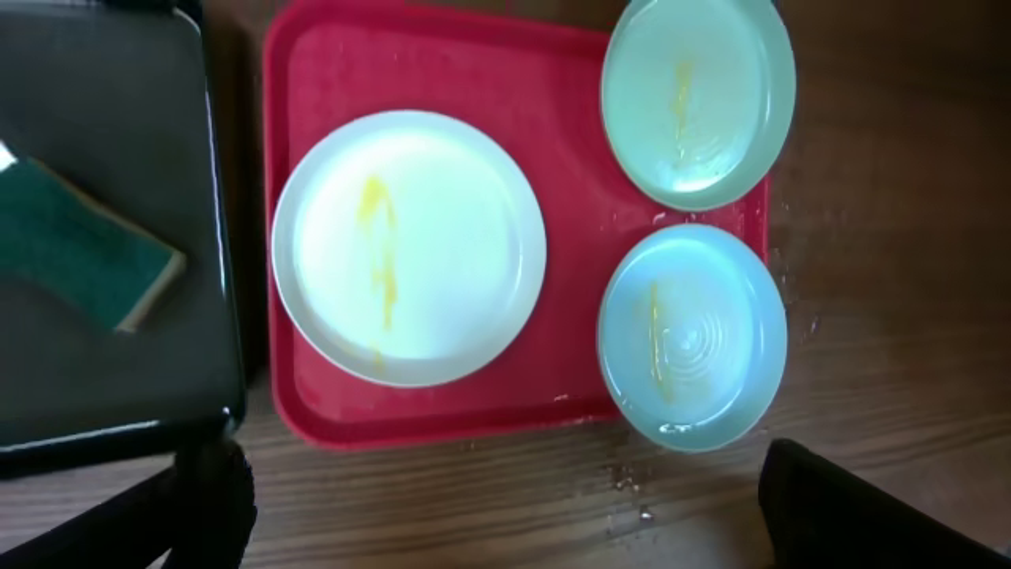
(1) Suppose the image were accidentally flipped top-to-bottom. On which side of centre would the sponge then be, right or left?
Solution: left
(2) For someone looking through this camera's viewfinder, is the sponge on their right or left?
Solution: left
